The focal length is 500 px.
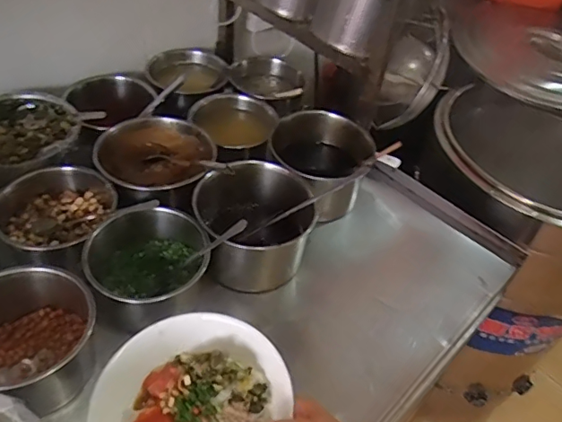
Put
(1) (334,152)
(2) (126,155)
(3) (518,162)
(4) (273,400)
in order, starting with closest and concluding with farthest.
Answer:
(4) (273,400) < (2) (126,155) < (1) (334,152) < (3) (518,162)

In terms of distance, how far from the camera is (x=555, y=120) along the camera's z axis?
0.991 m

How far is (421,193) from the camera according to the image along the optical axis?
0.815 metres

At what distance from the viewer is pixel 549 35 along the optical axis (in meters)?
1.111

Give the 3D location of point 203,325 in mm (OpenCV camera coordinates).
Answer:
(-83, 124, 549)

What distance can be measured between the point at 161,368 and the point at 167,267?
143 millimetres

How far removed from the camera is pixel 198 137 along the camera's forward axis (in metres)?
0.745

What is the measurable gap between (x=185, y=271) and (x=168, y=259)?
42mm

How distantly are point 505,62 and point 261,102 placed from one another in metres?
0.544

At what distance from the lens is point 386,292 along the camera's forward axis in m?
0.671

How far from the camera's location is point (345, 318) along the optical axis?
683 mm

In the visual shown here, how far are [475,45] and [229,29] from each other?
0.525 metres

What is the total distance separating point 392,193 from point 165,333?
0.461 metres

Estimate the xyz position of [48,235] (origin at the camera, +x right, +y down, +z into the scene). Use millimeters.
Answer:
(-293, 31, 650)

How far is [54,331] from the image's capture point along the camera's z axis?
0.589 m

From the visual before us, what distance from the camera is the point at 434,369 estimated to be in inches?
25.67

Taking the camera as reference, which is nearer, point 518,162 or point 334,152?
point 334,152

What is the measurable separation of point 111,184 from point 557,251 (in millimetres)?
696

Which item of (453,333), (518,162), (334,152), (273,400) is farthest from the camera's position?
(518,162)

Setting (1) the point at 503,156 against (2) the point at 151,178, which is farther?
(1) the point at 503,156

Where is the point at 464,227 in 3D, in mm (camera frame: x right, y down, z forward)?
(290, 26, 776)

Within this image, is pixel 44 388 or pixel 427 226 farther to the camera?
pixel 427 226

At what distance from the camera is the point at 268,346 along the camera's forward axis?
0.522m
